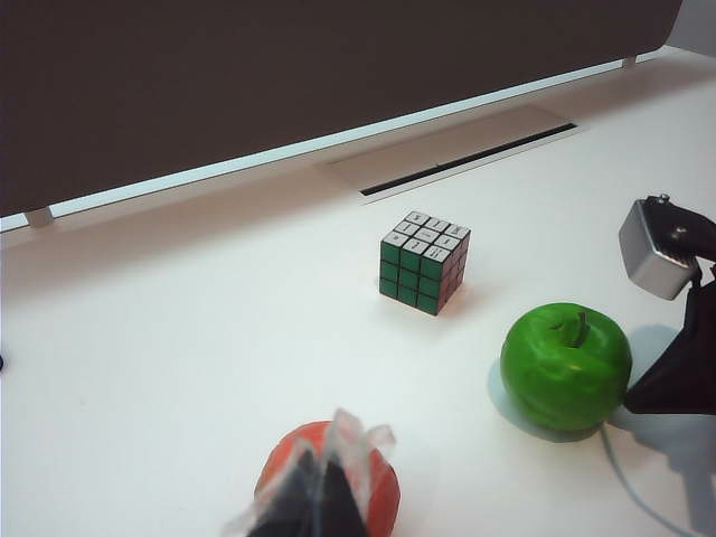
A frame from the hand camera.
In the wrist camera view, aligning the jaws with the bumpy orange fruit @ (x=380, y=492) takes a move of 1 inch to the right and 5 inches down.
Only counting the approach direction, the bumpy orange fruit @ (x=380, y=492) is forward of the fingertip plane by 4 inches.
